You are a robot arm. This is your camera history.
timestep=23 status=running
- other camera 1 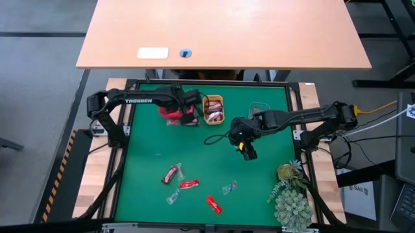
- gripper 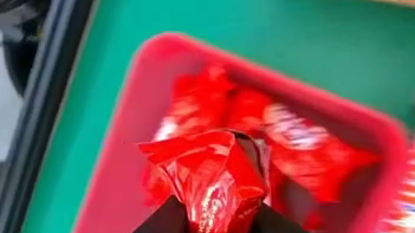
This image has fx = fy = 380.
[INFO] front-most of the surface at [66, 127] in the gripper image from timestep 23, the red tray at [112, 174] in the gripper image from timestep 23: the red tray at [112, 174] in the gripper image from timestep 23
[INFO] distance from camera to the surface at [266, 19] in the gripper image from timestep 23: 23.0 cm
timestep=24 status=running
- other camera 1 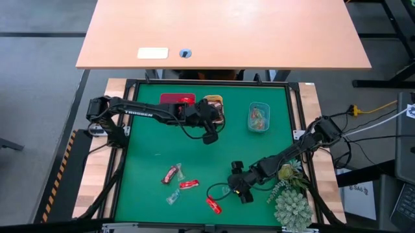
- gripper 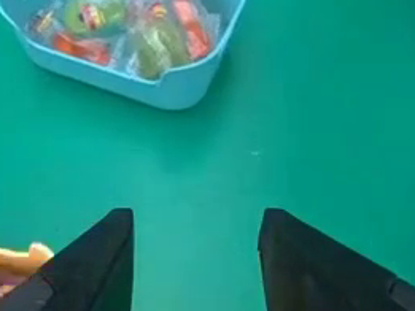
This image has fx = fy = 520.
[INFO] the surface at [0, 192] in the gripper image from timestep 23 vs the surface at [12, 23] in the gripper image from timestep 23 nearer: the surface at [0, 192] in the gripper image from timestep 23
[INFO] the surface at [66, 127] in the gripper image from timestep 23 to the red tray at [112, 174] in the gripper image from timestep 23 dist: 10.7 cm
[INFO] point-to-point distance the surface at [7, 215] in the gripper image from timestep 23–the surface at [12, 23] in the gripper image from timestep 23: 63.6 cm
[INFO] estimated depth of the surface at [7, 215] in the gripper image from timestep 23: 29.7 cm
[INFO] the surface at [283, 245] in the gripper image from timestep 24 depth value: 9.0 cm
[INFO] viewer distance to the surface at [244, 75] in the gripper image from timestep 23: 20.5 cm
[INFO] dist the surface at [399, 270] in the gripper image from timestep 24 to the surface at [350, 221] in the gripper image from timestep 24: 3.7 cm
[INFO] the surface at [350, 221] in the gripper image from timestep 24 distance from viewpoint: 32.1 cm
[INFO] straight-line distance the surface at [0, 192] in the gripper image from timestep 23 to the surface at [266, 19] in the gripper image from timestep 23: 24.7 cm
